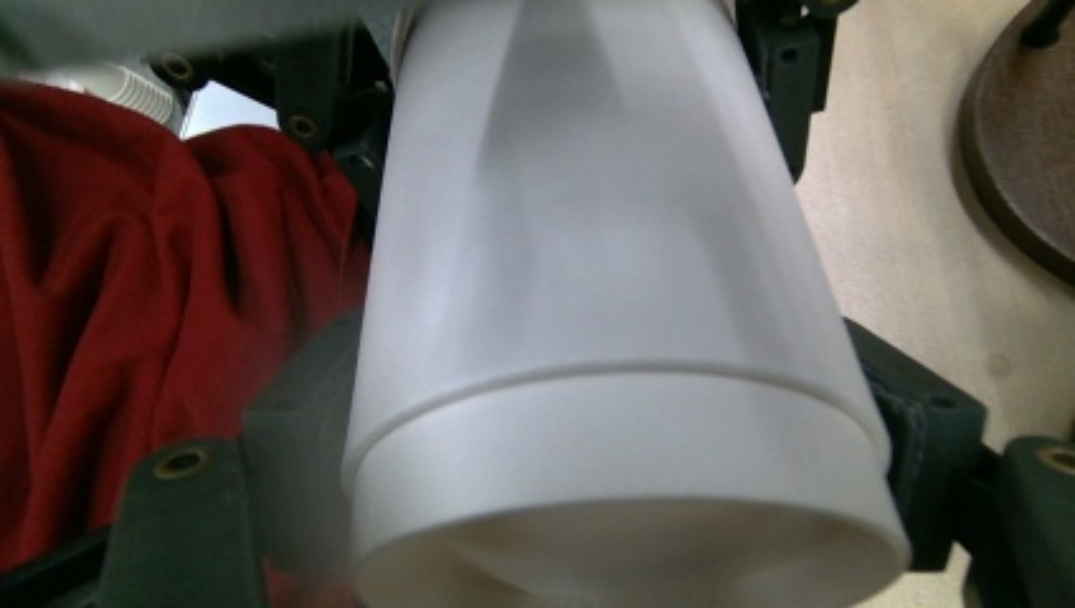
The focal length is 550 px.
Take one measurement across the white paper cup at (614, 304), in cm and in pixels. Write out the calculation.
True size ≈ 5.5 cm
Endpoints: (366, 304), (835, 304)
Size in the image = 835 - 366 = 469 px
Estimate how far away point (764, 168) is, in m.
0.07
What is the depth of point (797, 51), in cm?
8.4
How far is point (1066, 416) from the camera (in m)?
0.14
